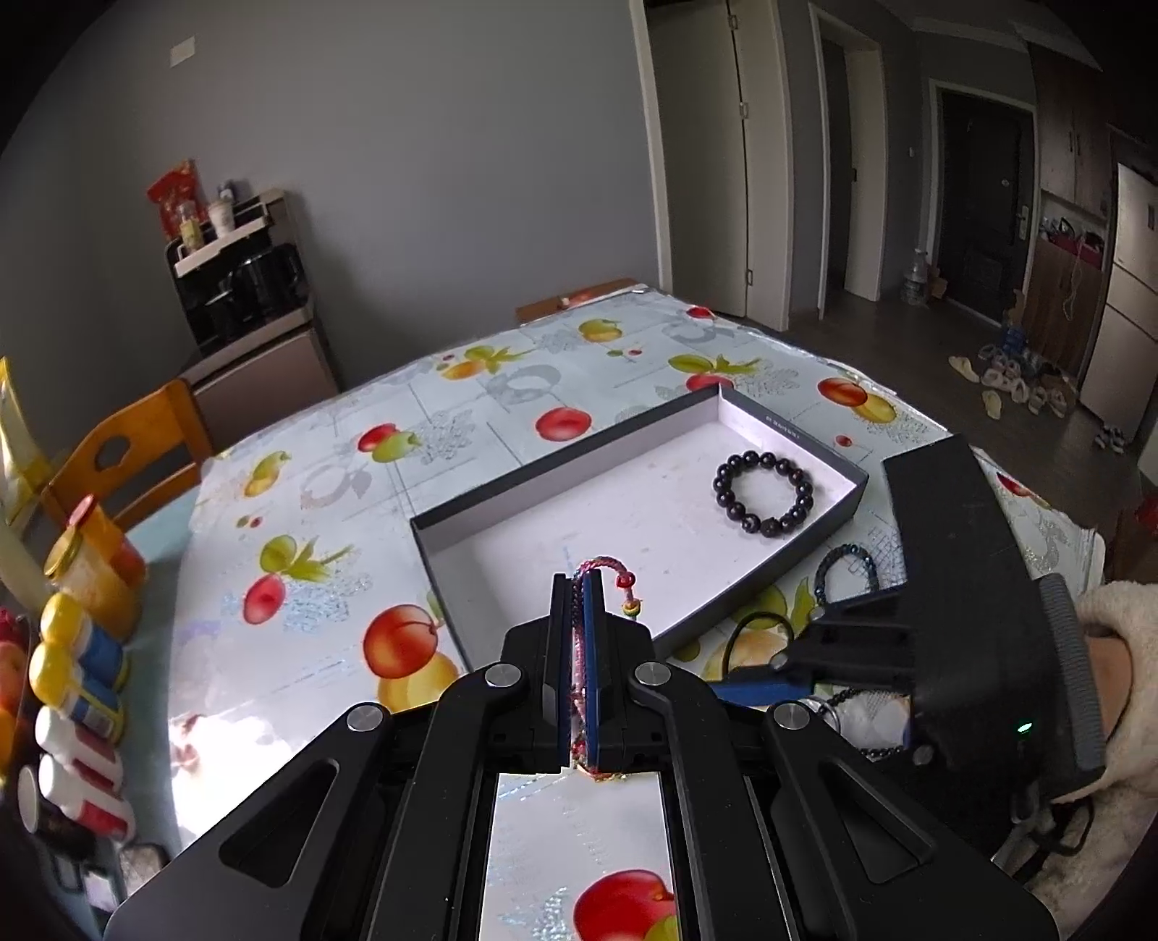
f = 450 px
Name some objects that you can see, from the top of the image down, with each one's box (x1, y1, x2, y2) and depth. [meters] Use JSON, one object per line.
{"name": "black coffee machine", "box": [166, 196, 310, 355], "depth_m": 0.836}
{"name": "wooden chair", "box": [515, 277, 640, 324], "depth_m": 1.467}
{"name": "shallow rectangular box", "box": [412, 387, 868, 669], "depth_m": 0.350}
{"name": "black beaded bracelet", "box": [713, 450, 814, 538], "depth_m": 0.344}

